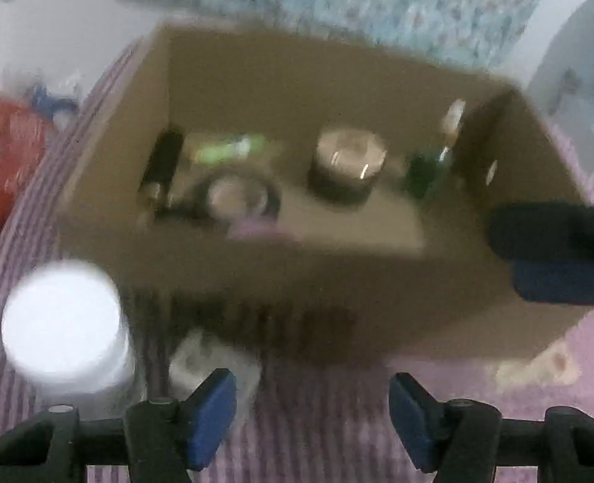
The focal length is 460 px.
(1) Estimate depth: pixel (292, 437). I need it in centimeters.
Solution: 23.0 cm
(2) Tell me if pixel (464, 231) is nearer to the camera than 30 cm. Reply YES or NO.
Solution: NO
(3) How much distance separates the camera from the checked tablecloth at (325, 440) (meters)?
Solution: 0.232 m
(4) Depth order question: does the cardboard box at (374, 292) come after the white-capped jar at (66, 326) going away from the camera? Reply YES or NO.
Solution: YES
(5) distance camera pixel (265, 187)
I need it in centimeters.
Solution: 32.9 cm
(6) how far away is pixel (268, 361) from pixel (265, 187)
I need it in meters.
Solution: 0.129 m
